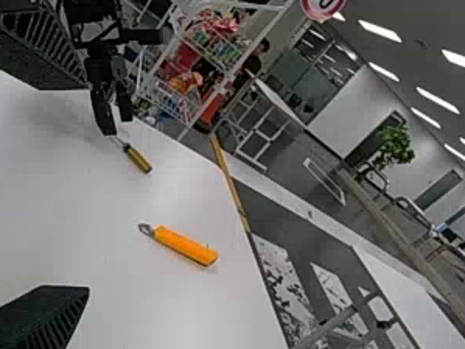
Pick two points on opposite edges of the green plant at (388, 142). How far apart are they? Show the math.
True size ≈ 81.9 cm
Endpoints: (384, 127), (394, 163)
Size in the image = √((394 - 384)² + (163 - 127)²) = 37 px
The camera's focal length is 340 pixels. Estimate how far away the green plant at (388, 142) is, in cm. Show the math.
Distance = focal length · true size / size in the image = 340 · 81.9 / 37 = 752.6 cm
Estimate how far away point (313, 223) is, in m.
3.844
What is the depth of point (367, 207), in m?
6.944
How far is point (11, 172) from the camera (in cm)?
46.4
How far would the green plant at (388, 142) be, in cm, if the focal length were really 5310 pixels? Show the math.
Distance = focal length · true size / size in the image = 5310 · 81.9 / 37 = 11753.8 cm
